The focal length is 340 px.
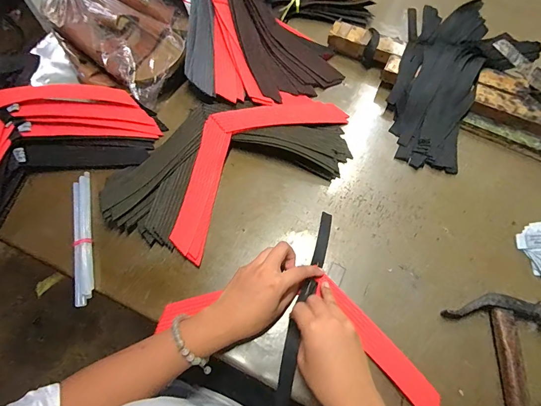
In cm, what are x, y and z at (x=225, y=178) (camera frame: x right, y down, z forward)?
(-6.9, -3.7, 51.2)

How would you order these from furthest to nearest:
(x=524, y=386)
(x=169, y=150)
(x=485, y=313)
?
(x=169, y=150) → (x=485, y=313) → (x=524, y=386)

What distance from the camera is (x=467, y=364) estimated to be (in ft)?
1.321

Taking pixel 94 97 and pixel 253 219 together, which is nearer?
pixel 253 219

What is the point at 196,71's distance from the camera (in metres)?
0.536

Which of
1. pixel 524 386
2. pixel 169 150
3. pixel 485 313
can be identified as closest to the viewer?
pixel 524 386

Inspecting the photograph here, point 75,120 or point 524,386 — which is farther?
point 75,120

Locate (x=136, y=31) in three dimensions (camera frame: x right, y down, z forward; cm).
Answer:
(-22.0, -28.2, 55.6)

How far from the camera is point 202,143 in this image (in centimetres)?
50.6

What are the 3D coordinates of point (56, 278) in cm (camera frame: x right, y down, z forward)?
(-41.4, 14.6, 65.7)

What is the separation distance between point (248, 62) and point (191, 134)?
0.145m

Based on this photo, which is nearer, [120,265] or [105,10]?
[120,265]

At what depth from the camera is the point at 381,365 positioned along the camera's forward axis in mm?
400

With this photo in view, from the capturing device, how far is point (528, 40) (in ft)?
2.065

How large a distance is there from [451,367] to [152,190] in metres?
0.453

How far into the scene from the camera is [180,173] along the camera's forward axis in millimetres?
505

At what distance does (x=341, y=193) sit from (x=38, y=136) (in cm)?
46.2

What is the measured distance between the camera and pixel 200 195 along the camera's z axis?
0.494 m

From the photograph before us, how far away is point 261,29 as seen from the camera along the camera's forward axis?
0.543 m

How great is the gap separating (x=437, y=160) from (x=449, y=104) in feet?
0.290

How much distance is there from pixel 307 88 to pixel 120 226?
1.205ft

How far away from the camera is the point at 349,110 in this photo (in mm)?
570

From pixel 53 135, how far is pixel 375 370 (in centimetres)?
55.7
